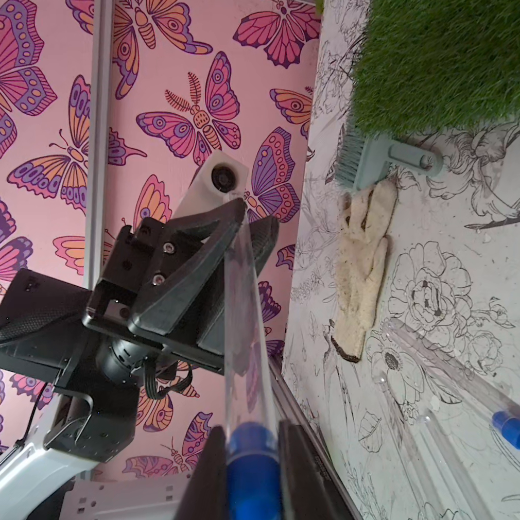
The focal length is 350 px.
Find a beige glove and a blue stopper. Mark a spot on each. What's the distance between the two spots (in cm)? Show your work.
Beige glove: at (365, 217), depth ≈ 41.8 cm
Blue stopper: at (516, 431), depth ≈ 22.6 cm
Offset across the image ≈ 15.0 cm
Depth offset = 41.8 - 22.6 = 19.2 cm
Total distance = √(offset across the image² + depth offset²) = √(15.0² + 19.2²) = 24.4 cm
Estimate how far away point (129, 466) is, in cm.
78.2
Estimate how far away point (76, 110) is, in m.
0.651
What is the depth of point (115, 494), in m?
0.429
